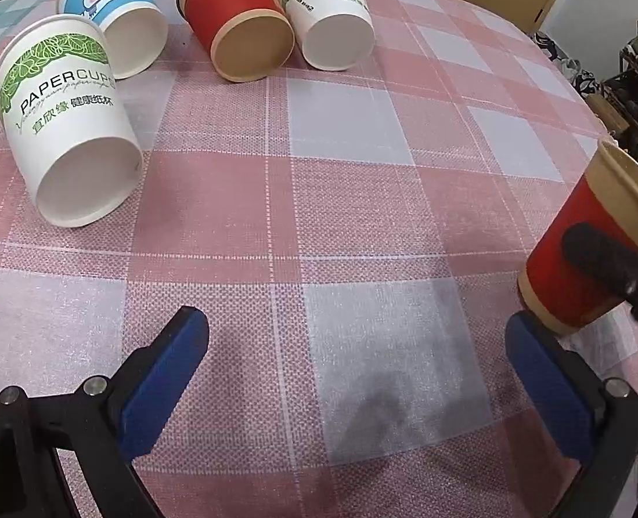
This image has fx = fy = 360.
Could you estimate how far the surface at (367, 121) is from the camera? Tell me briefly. Estimated at 216 mm.
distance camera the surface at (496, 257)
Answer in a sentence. The surface at (496, 257) sits about 181 mm away.
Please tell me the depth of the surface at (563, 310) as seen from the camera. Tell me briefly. Around 144 mm.
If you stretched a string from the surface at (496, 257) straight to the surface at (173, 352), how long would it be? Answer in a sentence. It's about 167 mm.
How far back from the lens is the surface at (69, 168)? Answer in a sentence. The camera is 111 mm from the surface at (69, 168).
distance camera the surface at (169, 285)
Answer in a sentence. Its depth is about 139 mm.
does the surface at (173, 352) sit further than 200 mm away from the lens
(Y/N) N.
